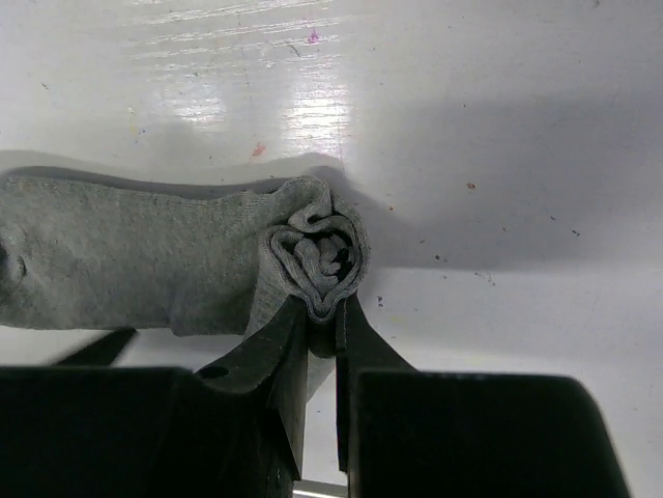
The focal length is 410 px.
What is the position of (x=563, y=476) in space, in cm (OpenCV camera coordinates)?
(1.6, 1.7, 3.0)

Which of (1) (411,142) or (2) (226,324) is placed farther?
(2) (226,324)

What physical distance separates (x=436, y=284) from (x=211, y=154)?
98 mm

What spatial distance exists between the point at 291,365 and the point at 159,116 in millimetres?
105

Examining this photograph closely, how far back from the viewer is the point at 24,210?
0.17 m

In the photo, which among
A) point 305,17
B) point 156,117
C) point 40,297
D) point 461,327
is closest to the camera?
point 305,17

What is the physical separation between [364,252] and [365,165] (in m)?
0.03

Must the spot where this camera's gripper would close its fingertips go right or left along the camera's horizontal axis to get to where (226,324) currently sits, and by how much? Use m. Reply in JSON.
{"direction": "left", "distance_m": 0.047}

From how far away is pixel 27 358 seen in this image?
0.849 feet

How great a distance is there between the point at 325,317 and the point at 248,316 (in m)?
0.07

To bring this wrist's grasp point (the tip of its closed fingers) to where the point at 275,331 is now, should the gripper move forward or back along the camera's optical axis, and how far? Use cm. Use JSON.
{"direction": "back", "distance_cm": 4.8}

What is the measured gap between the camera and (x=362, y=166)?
138mm

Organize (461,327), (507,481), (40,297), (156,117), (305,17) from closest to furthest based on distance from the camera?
(507,481) → (305,17) → (156,117) → (461,327) → (40,297)

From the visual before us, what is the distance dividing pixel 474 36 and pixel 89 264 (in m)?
0.18

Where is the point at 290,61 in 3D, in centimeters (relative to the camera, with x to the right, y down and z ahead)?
(-1.5, -5.5, 12.1)

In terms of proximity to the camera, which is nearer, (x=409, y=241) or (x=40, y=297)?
(x=409, y=241)

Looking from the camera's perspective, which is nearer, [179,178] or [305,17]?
[305,17]

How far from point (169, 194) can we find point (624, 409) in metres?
0.22

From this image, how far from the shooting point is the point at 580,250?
141 mm

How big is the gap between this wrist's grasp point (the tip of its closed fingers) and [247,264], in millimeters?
38

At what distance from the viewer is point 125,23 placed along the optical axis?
12.3cm

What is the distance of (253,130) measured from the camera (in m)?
0.14

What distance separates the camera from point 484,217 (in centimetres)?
14.0

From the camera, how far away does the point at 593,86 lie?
111 mm

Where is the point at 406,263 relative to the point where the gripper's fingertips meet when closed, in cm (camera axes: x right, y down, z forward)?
(3.1, -1.2, 0.9)

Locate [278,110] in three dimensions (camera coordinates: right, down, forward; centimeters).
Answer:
(-2.0, -4.4, 13.1)

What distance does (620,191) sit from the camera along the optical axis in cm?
12.6
